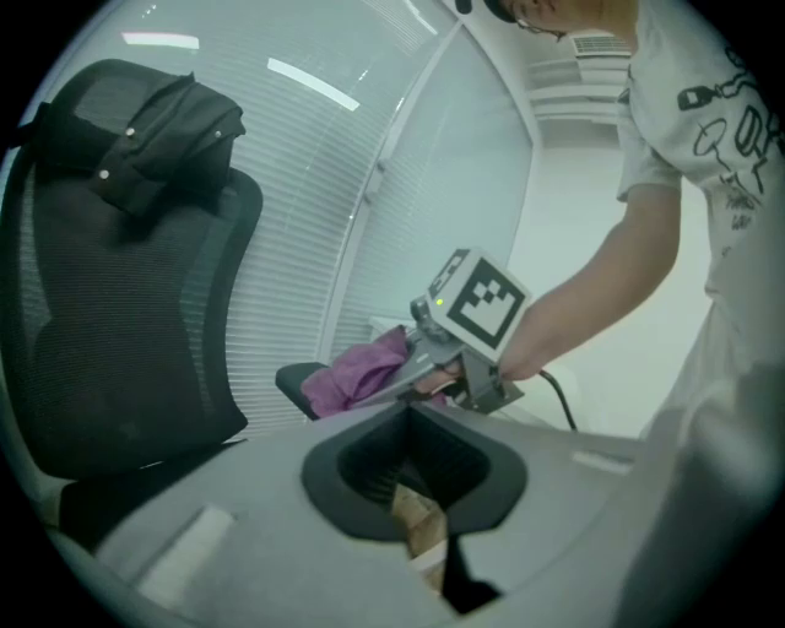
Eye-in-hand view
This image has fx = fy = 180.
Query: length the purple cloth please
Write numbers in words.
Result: four inches
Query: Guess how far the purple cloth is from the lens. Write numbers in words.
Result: six inches
